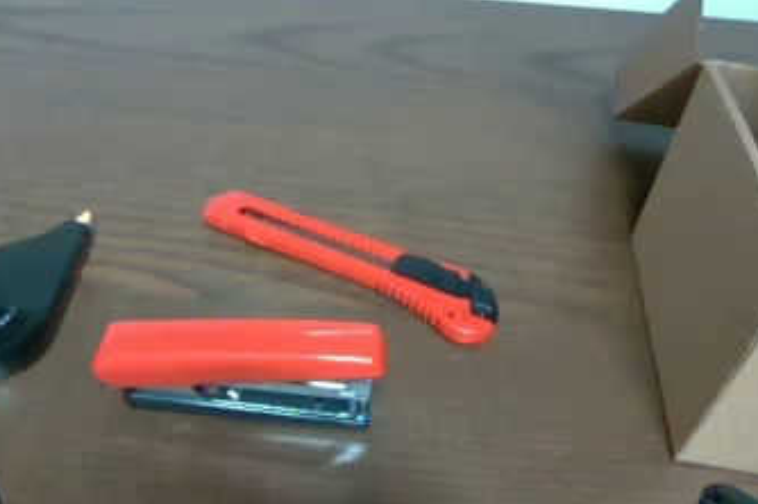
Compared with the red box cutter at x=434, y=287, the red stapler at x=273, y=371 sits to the left in the photo.
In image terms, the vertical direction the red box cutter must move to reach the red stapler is down.
